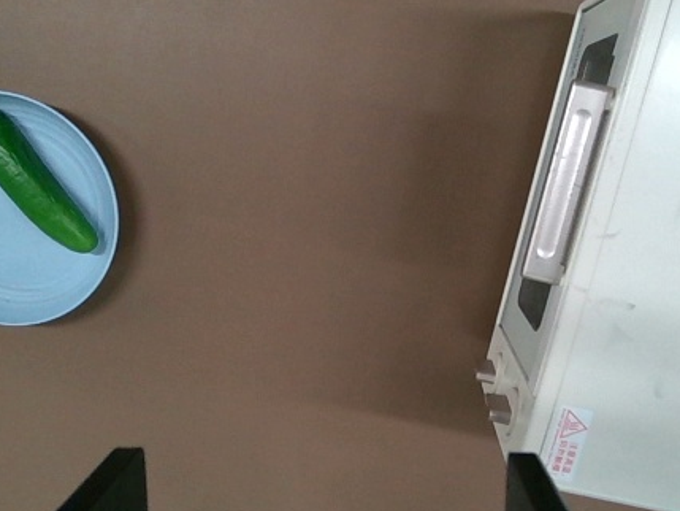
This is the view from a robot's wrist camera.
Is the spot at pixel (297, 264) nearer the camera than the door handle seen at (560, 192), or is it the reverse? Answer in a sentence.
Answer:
It looks like the door handle seen at (560, 192) is nearer.
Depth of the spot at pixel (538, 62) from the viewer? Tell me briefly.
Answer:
About 55.5 centimetres from the camera.
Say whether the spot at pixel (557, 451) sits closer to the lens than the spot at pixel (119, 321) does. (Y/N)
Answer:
Y
